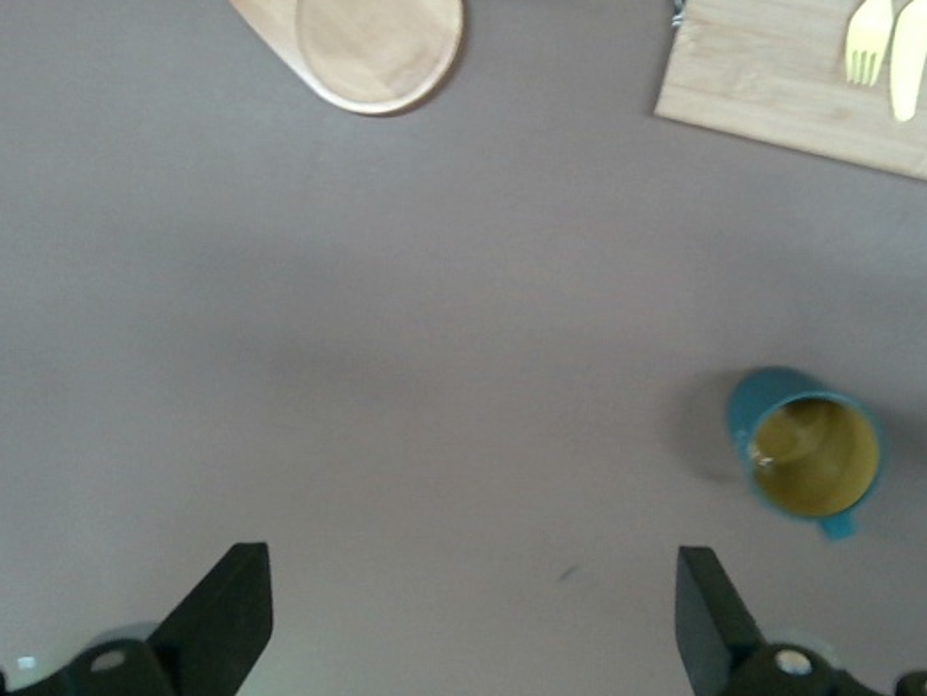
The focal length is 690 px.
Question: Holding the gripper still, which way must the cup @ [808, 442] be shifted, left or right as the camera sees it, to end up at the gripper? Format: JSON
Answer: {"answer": "left"}

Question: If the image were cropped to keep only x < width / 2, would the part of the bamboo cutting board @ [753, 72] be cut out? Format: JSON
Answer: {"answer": "yes"}

